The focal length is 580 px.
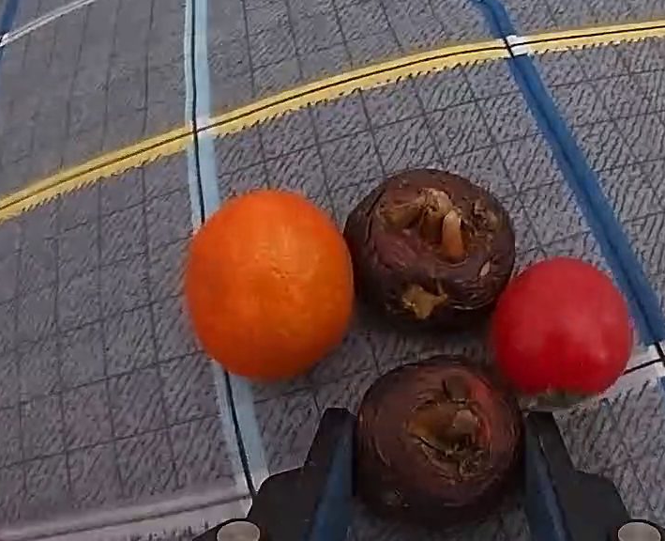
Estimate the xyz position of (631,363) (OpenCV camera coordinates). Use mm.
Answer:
(70, 22, 122)

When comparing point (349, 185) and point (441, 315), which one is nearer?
point (441, 315)

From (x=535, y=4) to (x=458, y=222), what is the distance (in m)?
0.112

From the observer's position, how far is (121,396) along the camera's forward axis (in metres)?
0.141

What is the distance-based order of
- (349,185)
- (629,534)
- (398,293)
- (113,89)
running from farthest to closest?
(113,89) → (349,185) → (398,293) → (629,534)

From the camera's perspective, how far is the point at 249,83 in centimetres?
18.0

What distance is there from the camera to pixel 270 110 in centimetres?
17.3

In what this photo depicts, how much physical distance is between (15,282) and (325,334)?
110 millimetres

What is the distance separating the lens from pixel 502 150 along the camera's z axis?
0.153 metres

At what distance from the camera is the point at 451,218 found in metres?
0.116

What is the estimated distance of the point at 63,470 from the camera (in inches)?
5.33

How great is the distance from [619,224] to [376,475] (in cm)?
9.2

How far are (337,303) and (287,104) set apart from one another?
0.081 metres

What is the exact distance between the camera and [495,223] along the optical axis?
124 millimetres

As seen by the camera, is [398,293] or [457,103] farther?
[457,103]

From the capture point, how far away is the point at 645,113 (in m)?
0.152

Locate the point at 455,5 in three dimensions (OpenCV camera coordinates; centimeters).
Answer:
(4.0, -9.2, 18.2)

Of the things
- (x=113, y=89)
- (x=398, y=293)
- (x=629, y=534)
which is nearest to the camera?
(x=629, y=534)

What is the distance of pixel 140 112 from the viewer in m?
0.184

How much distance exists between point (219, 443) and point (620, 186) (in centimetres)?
12.4

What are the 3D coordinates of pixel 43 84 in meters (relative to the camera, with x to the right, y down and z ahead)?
(-0.119, -0.073, 0.203)

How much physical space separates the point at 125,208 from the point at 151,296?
0.105ft

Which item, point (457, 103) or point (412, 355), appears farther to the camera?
point (457, 103)
